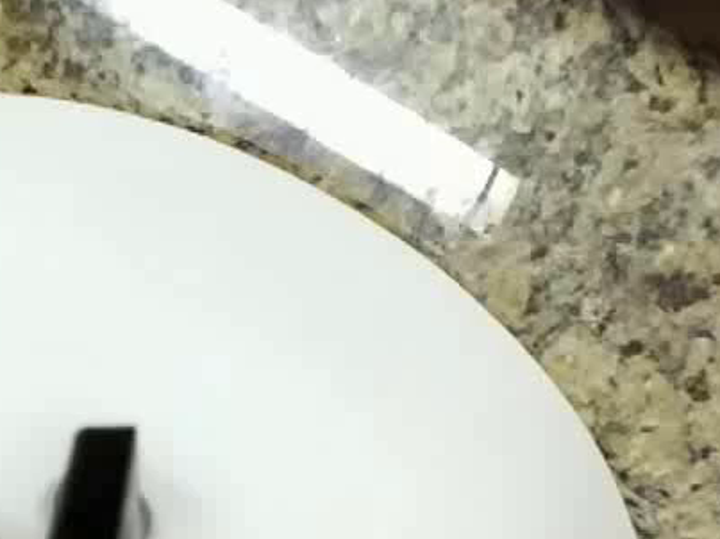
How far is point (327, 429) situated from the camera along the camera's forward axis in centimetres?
48.0

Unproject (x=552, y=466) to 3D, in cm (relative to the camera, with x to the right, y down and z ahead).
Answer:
(6.9, 7.1, 47.6)

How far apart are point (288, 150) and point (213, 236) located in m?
0.042

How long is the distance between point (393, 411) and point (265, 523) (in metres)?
0.076

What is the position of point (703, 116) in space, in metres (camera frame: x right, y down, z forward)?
(0.103, -0.046, 0.410)

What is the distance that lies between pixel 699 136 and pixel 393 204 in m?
0.097

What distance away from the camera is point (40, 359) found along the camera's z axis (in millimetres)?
481

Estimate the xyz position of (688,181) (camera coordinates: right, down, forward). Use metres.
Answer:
(0.102, -0.027, 0.420)

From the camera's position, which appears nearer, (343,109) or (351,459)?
(343,109)

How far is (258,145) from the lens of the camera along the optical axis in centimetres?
43.2

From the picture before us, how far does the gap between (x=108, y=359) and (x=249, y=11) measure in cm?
14.4

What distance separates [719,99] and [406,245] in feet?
0.353

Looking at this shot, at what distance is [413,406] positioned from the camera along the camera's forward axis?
0.472 m

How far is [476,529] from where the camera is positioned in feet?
1.616

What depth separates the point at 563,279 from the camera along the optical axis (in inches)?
17.36

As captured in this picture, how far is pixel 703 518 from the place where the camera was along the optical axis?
47.8 centimetres

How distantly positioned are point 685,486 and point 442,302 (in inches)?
4.39

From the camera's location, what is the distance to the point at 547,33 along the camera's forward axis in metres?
0.403

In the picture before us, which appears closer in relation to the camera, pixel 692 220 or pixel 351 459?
pixel 692 220

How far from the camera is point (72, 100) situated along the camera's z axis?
1.417 ft

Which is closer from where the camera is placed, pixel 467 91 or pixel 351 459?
pixel 467 91
